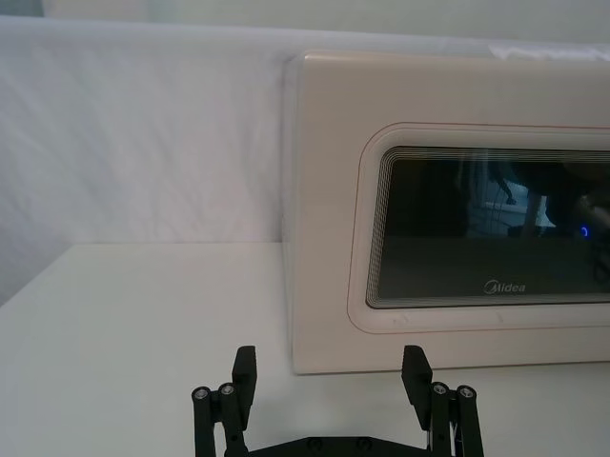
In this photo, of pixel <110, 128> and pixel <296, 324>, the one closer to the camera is pixel <296, 324>.
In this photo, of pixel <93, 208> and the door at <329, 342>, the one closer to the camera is the door at <329, 342>.
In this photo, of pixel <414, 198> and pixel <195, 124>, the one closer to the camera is pixel <414, 198>.
